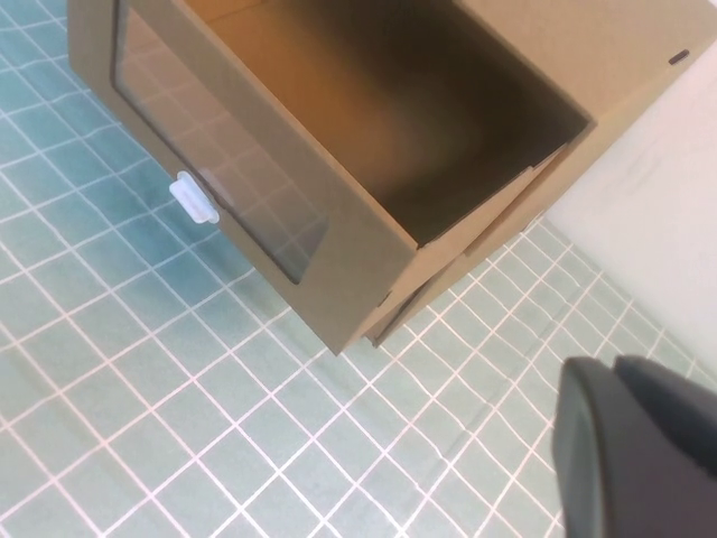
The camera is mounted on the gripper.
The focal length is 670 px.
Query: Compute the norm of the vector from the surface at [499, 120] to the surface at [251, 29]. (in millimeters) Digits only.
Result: 220
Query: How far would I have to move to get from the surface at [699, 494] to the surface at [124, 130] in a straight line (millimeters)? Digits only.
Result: 632
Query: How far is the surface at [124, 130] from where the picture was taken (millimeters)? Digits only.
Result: 633
